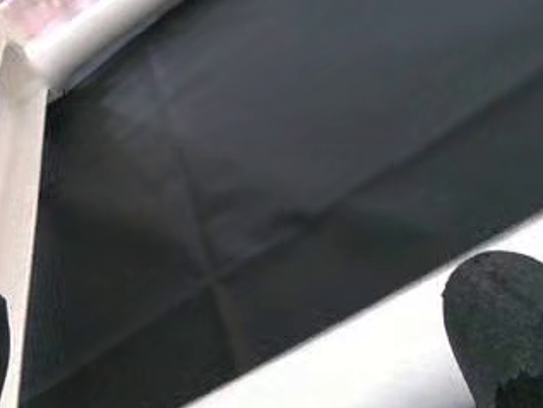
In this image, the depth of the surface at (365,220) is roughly 29.6cm.
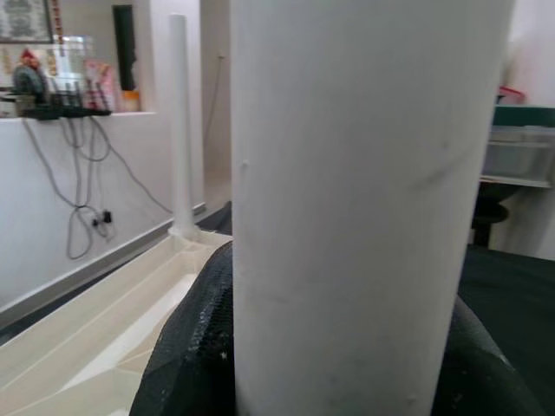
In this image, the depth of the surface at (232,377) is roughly 6.1cm.
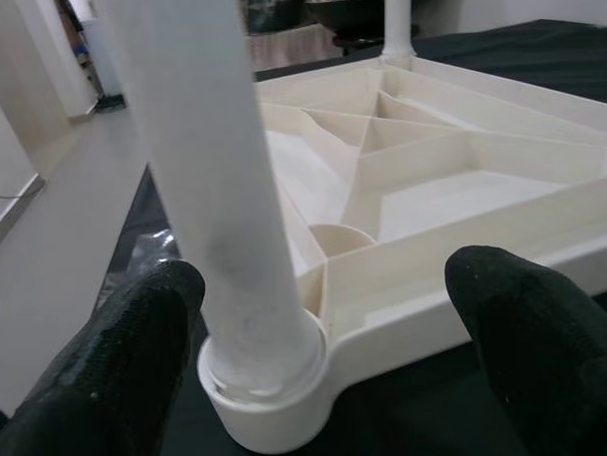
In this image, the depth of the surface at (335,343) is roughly 17.2cm.
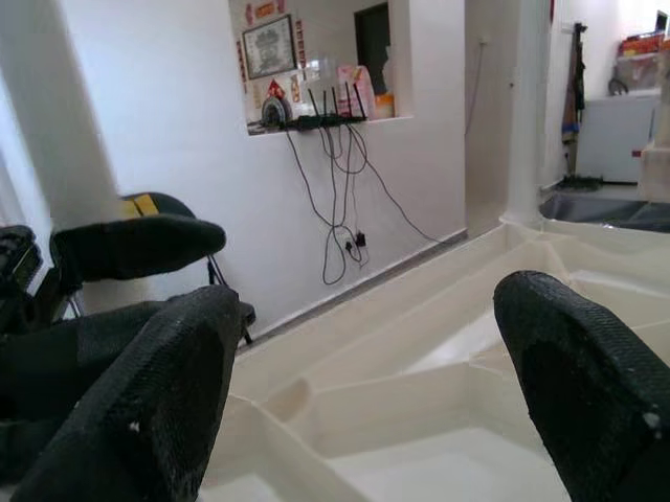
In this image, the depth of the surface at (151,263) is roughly 20.8cm.
